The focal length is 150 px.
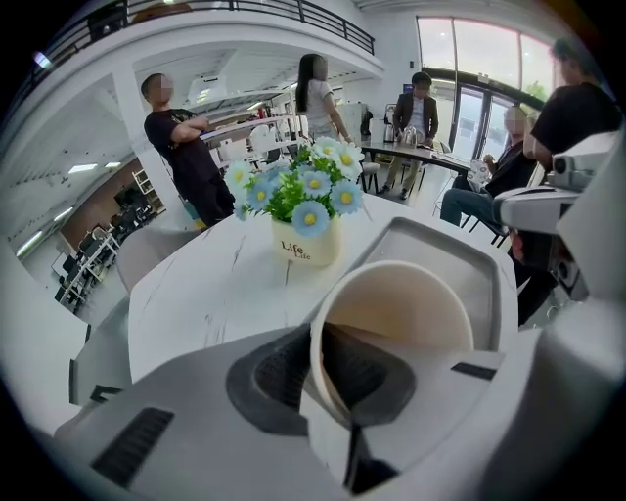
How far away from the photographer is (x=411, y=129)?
101.6 centimetres

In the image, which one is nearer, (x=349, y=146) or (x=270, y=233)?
(x=349, y=146)

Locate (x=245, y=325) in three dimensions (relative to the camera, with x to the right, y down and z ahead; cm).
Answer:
(-9.8, 10.6, 18.8)

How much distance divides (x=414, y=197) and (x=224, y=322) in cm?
243.3

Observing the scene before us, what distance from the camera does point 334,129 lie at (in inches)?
41.23

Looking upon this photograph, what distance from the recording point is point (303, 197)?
0.146m

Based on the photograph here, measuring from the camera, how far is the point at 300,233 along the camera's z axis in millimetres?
146

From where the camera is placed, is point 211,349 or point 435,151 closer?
point 211,349

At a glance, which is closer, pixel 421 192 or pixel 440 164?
pixel 440 164

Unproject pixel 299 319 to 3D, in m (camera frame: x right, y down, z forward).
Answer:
(-0.020, 0.092, 0.188)

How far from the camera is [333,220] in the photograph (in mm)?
193

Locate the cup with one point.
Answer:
(395, 314)

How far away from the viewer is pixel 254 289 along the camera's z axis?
230 mm

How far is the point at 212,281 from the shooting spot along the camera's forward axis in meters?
0.250

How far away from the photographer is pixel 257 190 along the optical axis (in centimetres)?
15.1

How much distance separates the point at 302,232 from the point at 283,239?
9.3 centimetres

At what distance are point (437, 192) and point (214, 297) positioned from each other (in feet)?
9.464

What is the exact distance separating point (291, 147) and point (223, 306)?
3169 mm
